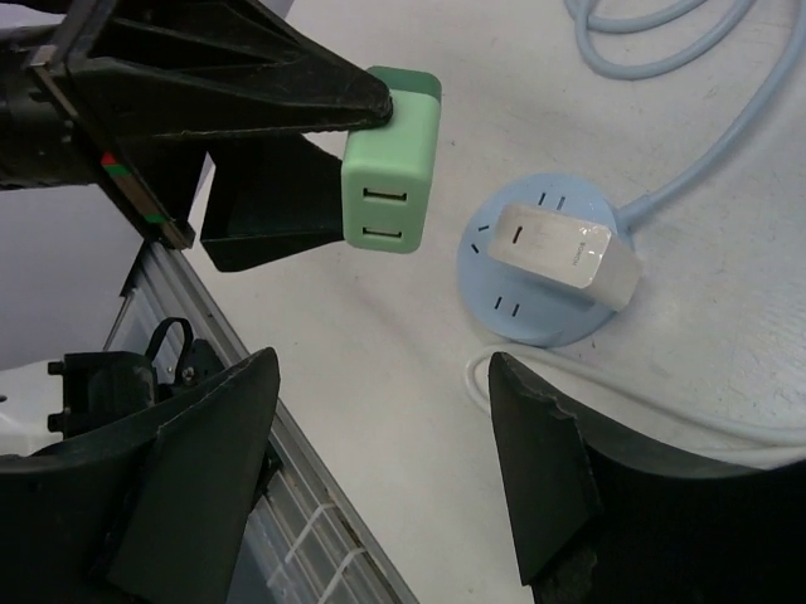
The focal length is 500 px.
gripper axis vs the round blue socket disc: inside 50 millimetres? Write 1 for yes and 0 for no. 0
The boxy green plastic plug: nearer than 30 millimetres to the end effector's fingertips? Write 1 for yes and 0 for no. 0
